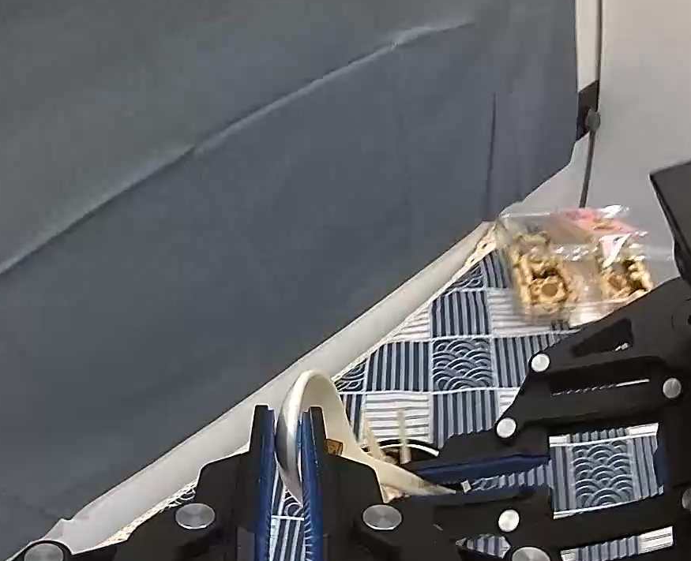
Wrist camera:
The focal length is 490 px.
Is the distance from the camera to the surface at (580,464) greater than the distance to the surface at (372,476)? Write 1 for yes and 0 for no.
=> 1
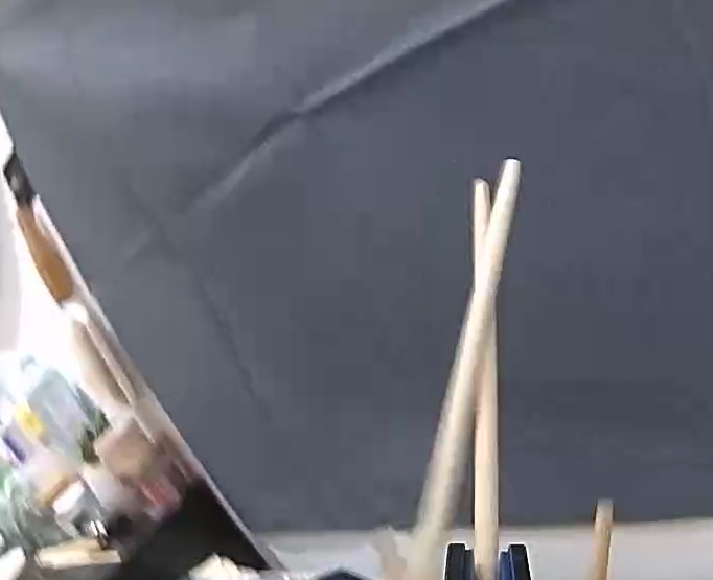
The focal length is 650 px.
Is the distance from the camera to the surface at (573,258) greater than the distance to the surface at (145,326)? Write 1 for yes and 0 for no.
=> 0
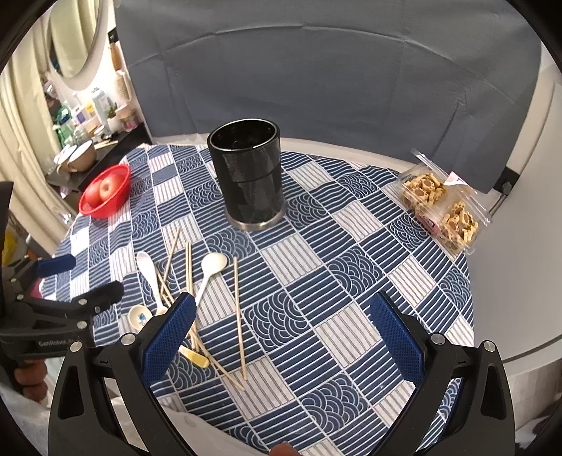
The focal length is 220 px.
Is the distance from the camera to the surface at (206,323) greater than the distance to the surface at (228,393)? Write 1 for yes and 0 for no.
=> 1
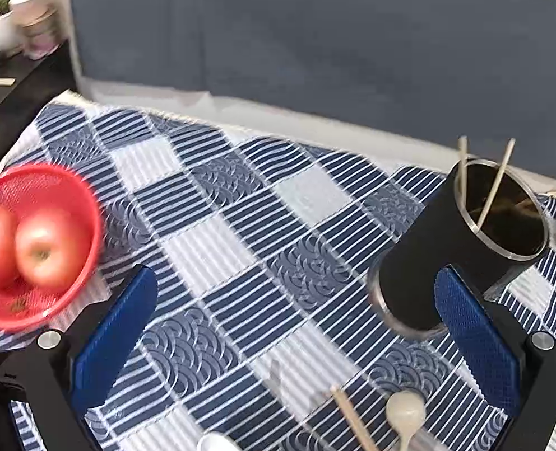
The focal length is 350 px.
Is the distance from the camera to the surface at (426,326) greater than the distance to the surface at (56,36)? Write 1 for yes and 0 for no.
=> 0
